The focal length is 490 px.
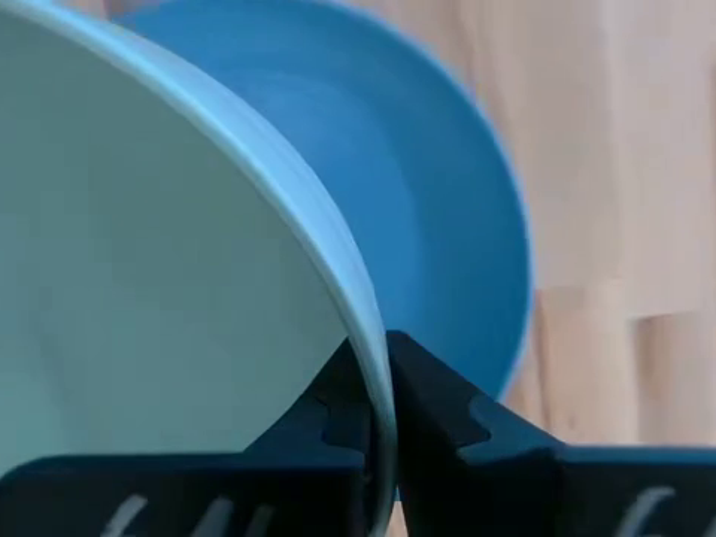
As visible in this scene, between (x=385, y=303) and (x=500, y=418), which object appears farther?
(x=385, y=303)

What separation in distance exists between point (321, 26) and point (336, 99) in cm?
3.1

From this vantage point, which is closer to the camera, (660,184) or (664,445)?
(660,184)

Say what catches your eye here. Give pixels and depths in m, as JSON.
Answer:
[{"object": "plate", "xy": [448, 194], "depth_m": 0.223}]

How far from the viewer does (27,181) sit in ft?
0.373

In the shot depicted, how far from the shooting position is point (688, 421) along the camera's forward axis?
10.14 inches

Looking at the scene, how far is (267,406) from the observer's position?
0.122m

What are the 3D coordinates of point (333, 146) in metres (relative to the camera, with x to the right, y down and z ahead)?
(-0.012, -0.057, 0.226)

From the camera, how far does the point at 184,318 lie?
0.122 m

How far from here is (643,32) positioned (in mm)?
222

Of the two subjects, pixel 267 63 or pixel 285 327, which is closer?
pixel 285 327

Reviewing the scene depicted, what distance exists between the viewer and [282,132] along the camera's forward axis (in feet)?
0.736

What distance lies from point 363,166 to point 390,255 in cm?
4.5

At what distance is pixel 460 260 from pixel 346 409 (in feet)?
0.550

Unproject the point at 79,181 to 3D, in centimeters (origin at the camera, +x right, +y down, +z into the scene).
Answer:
(-6.6, -2.1, 11.2)

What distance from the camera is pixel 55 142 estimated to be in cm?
10.8

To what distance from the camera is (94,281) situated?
0.406ft

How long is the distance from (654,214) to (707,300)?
5.2 cm
